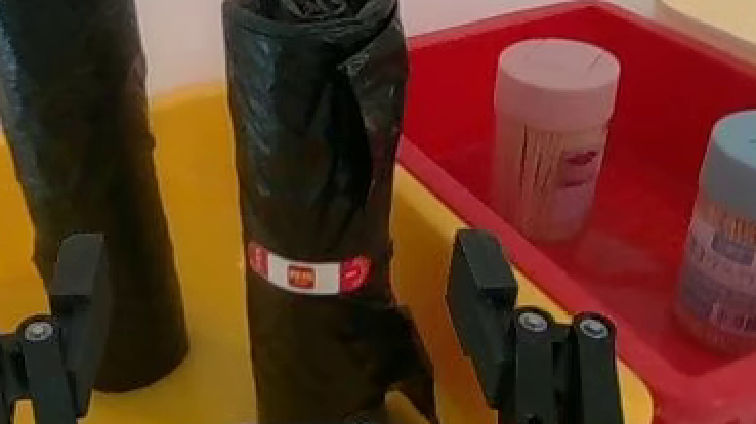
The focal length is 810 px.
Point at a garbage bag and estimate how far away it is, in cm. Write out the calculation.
Location: (314, 160)
Edge pixels: (239, 210), (393, 197)
Span in the image = sqrt((393 - 239)^2 + (210 - 197)^2) = 155 px
Real span: about 4.5 cm
Depth = focal length * real span / span in the image = 810 * 4.5 / 155 = 23.5 cm
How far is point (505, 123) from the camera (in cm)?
38.5
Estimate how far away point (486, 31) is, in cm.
45.4
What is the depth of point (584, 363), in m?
0.147
